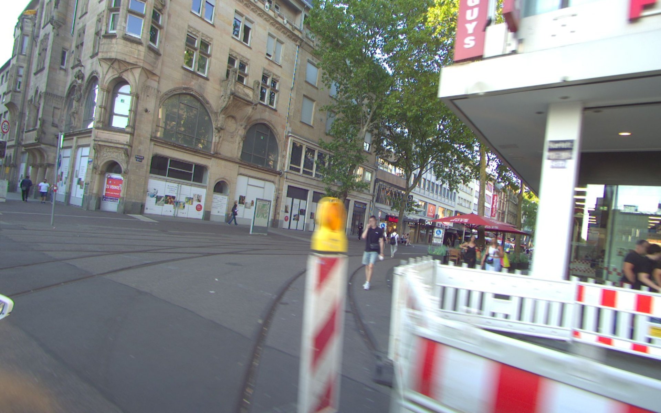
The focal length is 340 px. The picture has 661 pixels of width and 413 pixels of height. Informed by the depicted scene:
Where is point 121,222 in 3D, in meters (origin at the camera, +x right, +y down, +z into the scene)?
(-12.00, 0.37, 19.37)

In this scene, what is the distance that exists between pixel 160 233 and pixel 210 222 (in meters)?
9.25

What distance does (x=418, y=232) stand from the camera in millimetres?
57504

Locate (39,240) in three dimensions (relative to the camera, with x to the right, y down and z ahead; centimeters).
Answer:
(-864, 71, 1004)

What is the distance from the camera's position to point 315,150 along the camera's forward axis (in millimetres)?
35288

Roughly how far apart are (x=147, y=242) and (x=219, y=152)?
15083mm

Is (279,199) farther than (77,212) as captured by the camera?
Yes

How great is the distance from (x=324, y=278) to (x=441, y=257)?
39.2 ft

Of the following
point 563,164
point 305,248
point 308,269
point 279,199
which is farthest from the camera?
point 279,199

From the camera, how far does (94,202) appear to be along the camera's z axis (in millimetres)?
21577

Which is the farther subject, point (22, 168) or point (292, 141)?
point (22, 168)

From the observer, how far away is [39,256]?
7718 mm

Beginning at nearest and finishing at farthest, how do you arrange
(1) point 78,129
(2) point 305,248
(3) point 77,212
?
1. (2) point 305,248
2. (3) point 77,212
3. (1) point 78,129

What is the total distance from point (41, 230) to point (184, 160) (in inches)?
526

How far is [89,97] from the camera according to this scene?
25087 mm

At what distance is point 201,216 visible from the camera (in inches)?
1039

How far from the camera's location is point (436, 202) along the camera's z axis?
61.9 m

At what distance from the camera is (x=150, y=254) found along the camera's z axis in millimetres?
10189

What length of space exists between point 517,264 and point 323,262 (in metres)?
14.4

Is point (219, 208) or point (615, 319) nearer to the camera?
point (615, 319)

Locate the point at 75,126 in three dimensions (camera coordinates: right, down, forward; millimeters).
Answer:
(-18939, -6348, 25078)

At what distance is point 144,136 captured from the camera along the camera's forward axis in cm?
2225

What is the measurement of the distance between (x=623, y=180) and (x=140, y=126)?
79.9 ft
